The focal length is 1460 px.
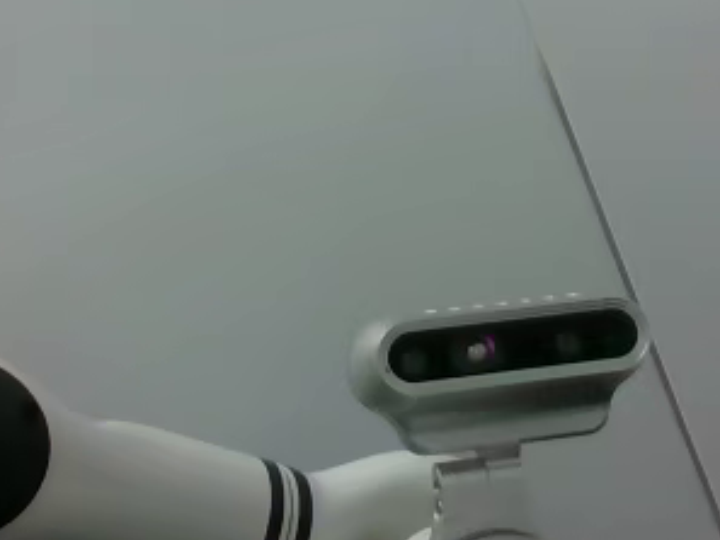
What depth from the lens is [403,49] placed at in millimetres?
715

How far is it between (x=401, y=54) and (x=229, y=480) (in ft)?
0.934

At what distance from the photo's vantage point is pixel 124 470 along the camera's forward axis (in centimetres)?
48.0

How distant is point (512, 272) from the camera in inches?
27.83

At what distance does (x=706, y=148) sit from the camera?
704mm

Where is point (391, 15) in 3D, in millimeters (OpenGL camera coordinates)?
(15, 125, -716)

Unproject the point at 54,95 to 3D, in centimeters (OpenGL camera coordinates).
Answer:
(-15.0, 8.6, -72.3)

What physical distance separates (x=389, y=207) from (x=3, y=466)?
0.300m

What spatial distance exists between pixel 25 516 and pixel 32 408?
34 millimetres

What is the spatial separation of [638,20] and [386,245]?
0.165 meters

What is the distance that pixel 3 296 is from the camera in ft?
2.354

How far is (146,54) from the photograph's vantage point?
72.2 centimetres

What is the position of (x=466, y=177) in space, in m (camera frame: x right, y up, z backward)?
(0.052, 0.045, -0.710)

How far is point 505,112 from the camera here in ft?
2.330

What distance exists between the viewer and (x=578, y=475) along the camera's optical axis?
701 mm

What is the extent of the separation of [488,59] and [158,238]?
0.601 ft

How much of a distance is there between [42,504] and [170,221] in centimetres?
27.1

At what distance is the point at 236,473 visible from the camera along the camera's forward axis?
50.5 cm
